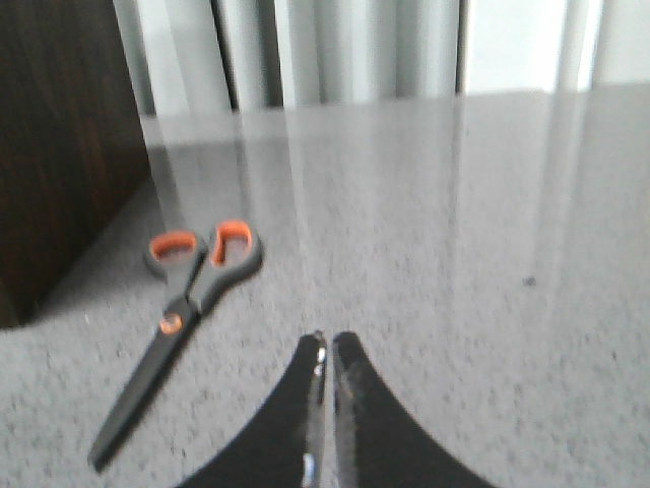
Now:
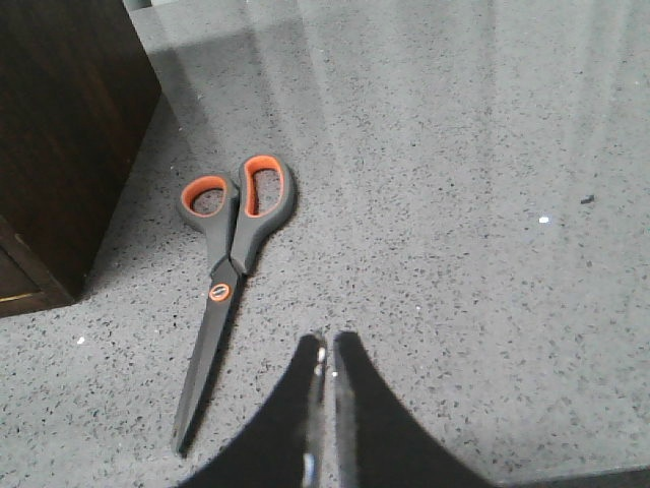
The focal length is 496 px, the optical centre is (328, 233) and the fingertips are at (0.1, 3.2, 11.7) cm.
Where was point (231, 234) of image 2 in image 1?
[192, 279]
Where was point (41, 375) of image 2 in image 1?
out of view
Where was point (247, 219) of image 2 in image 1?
[211, 267]
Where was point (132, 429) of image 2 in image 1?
[49, 445]
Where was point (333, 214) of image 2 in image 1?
[294, 275]
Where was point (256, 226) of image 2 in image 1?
[219, 273]
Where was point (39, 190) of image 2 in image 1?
[17, 207]
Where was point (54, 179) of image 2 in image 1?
[33, 203]
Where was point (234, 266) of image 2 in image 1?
[190, 305]
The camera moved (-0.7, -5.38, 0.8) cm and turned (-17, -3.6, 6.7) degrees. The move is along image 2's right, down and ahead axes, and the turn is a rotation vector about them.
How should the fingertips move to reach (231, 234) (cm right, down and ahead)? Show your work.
In image 1: (192, 279)
Lens distortion: small
With the camera's turn undone = (192, 279) rotated by (17, 3.6, -6.7) degrees = (221, 145)
Disparity in y = 145 - 234 = -89 px
Pixels from centre = 145 - 233 = -88 px
Depth = (focal length * move down - pixels from centre * move ahead) / disparity = (496 * (-5.38) - (-88) * 0.8) / (-89) = (-2668.48 - (-70.4)) / (-89) = -2598.08 / (-89) = 29.2 cm
Right of the camera = (x - centre x) * depth / focal length = (231 - 328) * 29.2 / 496 = -5.7 cm
Down from the camera = (y - centre y) * depth / focal length = (234 - 233) * 29.2 / 496 = 0.1 cm
From the fingertips = (right, down, depth) - fingertips = (-5.7, 0.1, 29.2) - (0.1, 3.2, 11.7) = (-5.8, -3.1, 17.5) cm
Between the fingers? no
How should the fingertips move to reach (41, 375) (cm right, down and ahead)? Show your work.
In image 1: out of view, so can't triangulate
Depth by eye: about 25.7 cm
Right of the camera: about -14.7 cm
Down from the camera: about 7.3 cm
From the fingertips = (right, down, depth) - fingertips = (-14.7, 7.3, 25.7) - (0.1, 3.2, 11.7) = (-14.8, 4.1, 14.0) cm
Between the fingers? no
